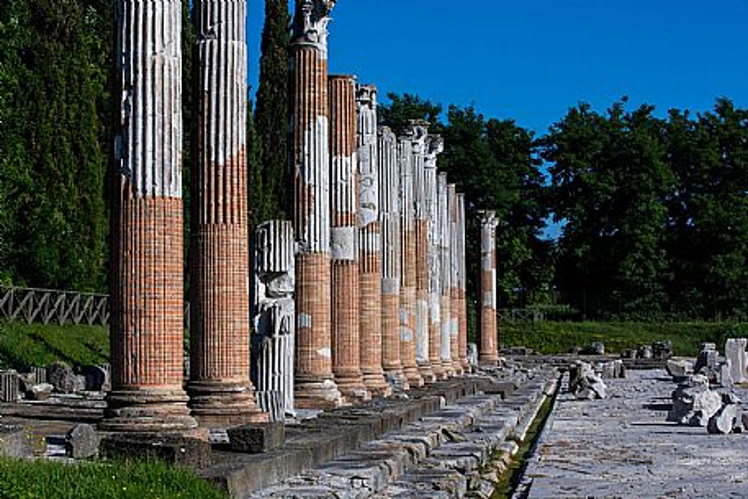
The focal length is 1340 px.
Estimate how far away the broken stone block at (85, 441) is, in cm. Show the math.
Edge pixels: (82, 423), (82, 459)
Actual size ≈ 30.6 cm
Size in the image = 459 - 423 = 36 px
Depth = focal length × actual size / size in the image = 1340 × 30.6 / 36 = 1139.0 cm
